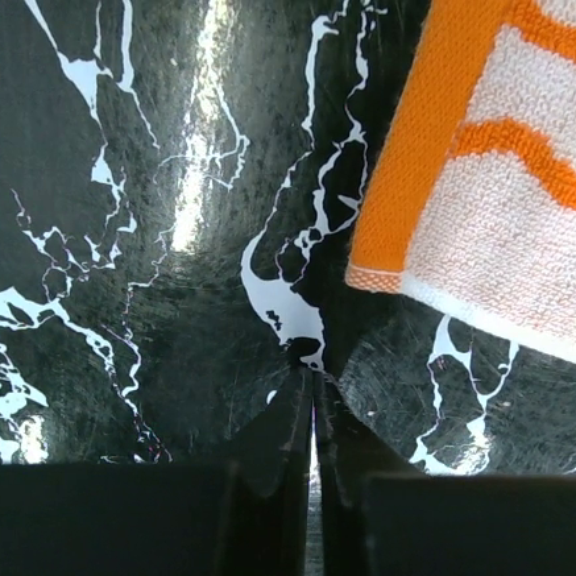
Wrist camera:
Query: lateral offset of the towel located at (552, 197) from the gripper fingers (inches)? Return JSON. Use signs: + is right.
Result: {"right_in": 2.2}
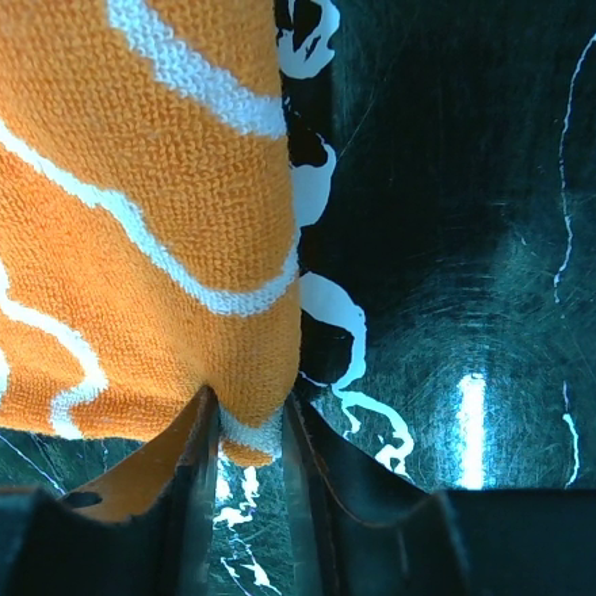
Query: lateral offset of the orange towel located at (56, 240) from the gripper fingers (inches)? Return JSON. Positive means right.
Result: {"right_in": -1.8}
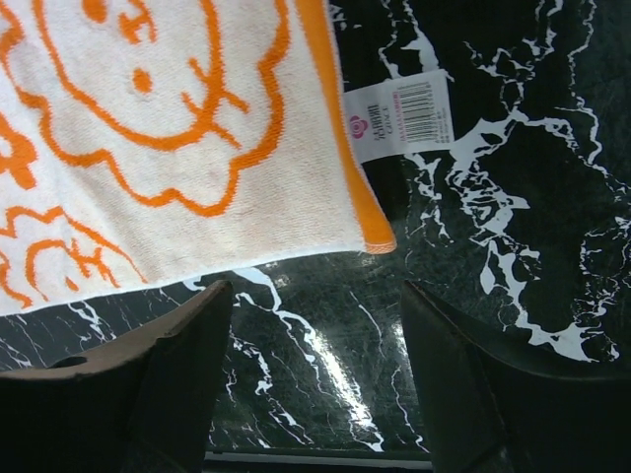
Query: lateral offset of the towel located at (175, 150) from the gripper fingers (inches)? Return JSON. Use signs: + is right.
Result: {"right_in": -2.8}
